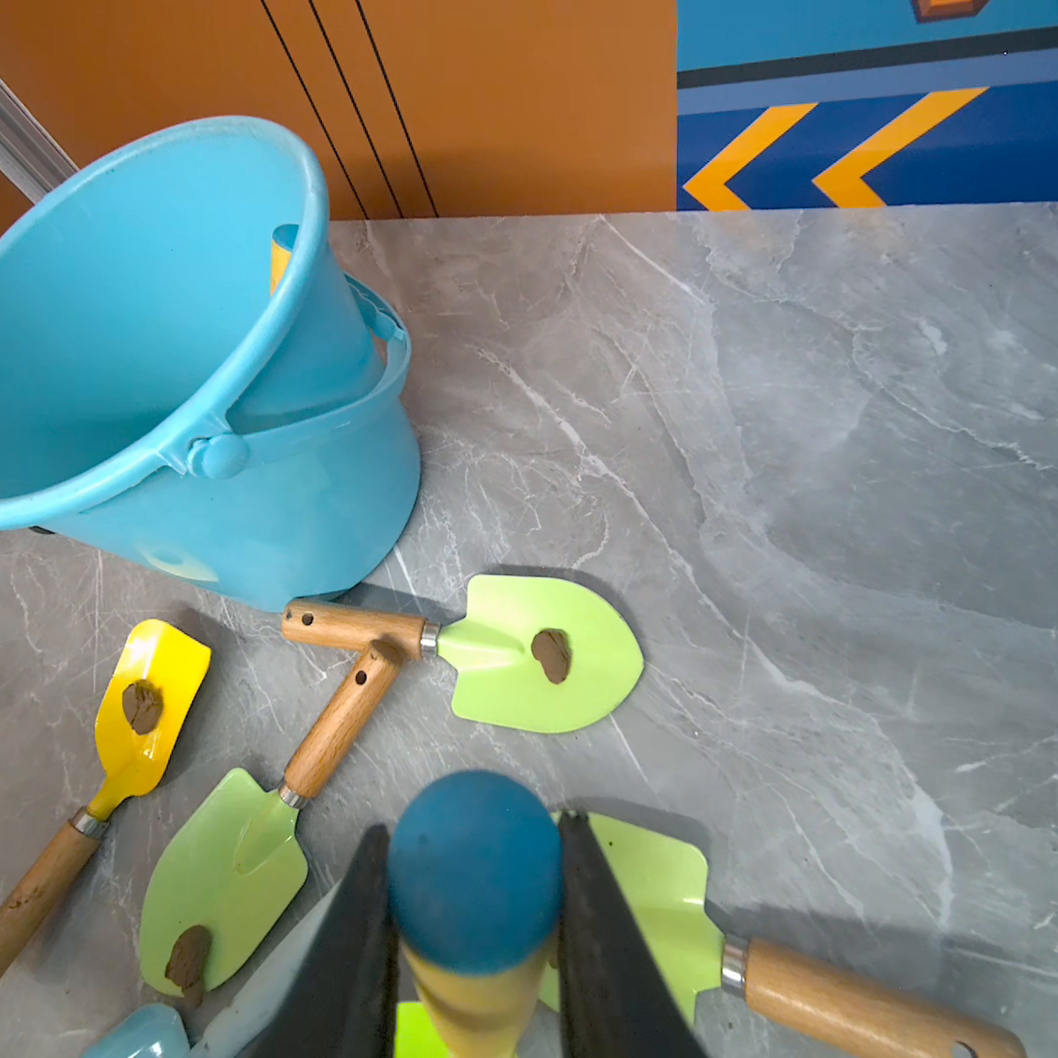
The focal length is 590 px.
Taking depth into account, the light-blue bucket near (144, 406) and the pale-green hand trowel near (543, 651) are 27.5cm apart.
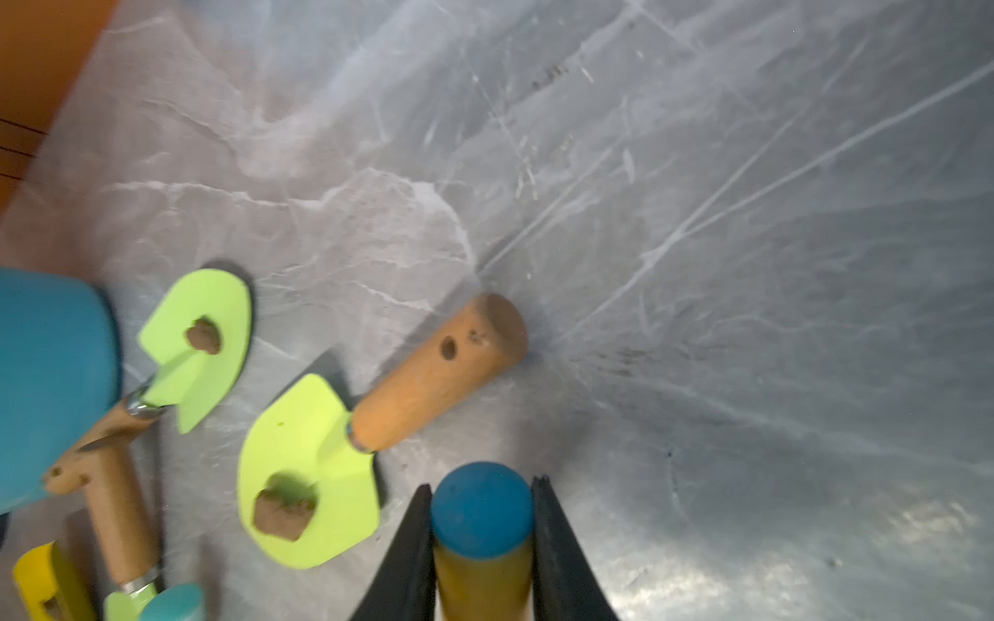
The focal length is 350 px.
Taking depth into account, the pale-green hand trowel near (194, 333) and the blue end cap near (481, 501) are 21.6cm apart.
